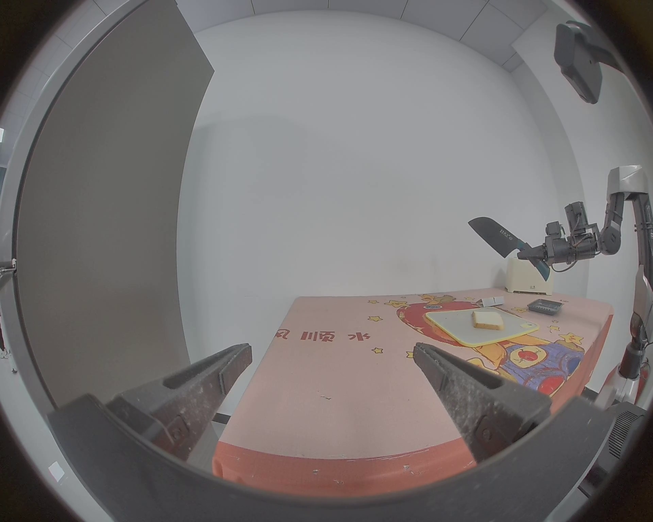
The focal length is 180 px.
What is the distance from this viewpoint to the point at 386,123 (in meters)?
0.659

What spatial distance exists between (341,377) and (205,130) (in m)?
1.061

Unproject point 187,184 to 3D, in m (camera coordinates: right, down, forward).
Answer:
(-0.619, -0.340, 0.629)

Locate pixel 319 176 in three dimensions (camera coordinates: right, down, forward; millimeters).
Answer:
(-27, -327, 659)

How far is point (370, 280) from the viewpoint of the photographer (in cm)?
67.6

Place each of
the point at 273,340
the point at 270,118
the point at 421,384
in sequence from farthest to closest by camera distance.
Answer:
the point at 270,118 → the point at 273,340 → the point at 421,384

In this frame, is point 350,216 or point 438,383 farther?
point 350,216

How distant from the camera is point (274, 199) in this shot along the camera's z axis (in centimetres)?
65.3

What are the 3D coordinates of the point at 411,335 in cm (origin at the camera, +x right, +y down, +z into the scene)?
(17.5, 15.6, 32.7)

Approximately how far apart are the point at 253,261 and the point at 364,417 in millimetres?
622

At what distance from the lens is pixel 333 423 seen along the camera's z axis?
13.9 cm

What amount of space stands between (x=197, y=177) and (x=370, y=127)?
78.7 centimetres

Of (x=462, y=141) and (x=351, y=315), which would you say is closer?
(x=351, y=315)

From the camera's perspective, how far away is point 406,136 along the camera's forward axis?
2.180ft

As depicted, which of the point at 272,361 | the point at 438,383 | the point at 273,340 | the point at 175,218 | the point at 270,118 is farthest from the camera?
the point at 270,118

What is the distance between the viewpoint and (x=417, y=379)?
19.5 centimetres

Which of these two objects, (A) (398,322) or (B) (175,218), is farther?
(B) (175,218)

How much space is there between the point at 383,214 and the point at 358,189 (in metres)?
0.138

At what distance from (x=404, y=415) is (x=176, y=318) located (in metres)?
0.617

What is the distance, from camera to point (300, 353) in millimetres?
276

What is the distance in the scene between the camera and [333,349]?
0.292 meters

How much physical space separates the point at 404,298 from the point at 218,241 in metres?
0.755

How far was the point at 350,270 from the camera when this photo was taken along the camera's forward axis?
0.673 meters
